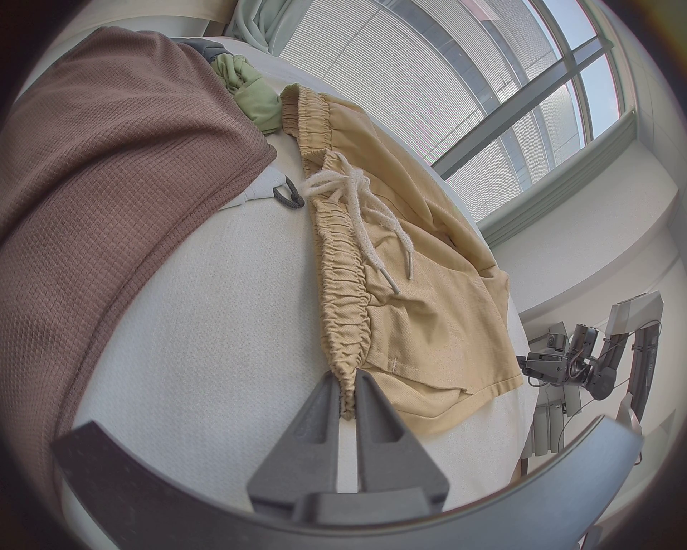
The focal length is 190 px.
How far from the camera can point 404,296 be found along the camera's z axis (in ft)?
0.39

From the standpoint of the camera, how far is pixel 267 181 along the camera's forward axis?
0.12 metres

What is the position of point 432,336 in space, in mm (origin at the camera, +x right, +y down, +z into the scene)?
(72, 49, 135)

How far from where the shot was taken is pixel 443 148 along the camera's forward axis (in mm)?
1104

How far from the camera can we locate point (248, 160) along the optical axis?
0.305 ft

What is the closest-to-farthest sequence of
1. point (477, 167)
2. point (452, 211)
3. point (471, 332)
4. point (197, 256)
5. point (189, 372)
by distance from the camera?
point (189, 372) → point (197, 256) → point (471, 332) → point (452, 211) → point (477, 167)

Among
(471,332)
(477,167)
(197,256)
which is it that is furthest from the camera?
(477,167)

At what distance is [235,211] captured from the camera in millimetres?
95

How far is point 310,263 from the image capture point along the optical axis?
111 millimetres

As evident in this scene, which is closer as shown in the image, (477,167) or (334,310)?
(334,310)

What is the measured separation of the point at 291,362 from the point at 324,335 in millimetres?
20

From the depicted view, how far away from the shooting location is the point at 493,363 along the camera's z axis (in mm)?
165

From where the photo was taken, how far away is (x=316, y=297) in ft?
0.34

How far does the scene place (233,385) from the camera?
0.192ft

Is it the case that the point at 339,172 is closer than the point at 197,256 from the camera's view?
No

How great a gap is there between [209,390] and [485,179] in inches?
73.11

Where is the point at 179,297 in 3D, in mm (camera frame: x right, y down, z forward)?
(-68, 9, 62)

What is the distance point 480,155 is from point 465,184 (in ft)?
0.88

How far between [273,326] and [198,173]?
0.269ft

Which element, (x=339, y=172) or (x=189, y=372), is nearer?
(x=189, y=372)

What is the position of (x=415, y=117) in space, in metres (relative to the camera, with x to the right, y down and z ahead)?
(0.476, -1.021, 0.930)

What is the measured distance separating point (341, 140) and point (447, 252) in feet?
0.60

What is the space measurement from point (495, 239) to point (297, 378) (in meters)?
2.19
